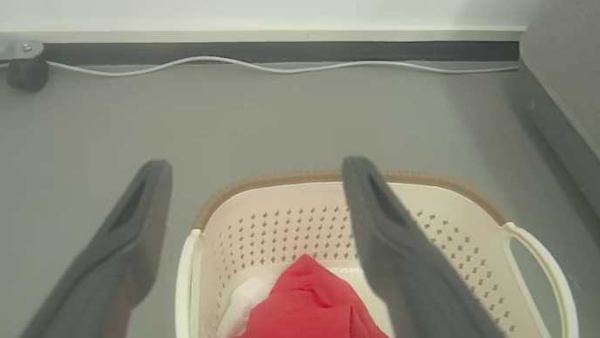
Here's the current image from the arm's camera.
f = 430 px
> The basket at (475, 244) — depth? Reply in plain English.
The camera's distance to the basket at (475, 244) comes out to 46.1 centimeters.
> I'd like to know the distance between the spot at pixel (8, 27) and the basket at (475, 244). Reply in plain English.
The estimated distance from the basket at (475, 244) to the spot at pixel (8, 27) is 78.2 centimeters.
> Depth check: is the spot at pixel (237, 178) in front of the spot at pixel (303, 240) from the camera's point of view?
nope
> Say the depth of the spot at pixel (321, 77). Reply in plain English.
Looking through the camera, the spot at pixel (321, 77) is about 79.0 centimeters away.
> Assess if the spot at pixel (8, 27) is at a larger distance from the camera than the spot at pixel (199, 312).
yep
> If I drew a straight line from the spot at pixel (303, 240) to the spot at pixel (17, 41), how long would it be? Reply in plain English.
The distance separating the spot at pixel (303, 240) and the spot at pixel (17, 41) is roughly 58.3 centimeters.
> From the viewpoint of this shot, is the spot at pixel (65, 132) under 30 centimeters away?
nope
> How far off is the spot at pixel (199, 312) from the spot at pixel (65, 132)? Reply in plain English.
The estimated distance from the spot at pixel (199, 312) to the spot at pixel (65, 132) is 45.1 centimeters.
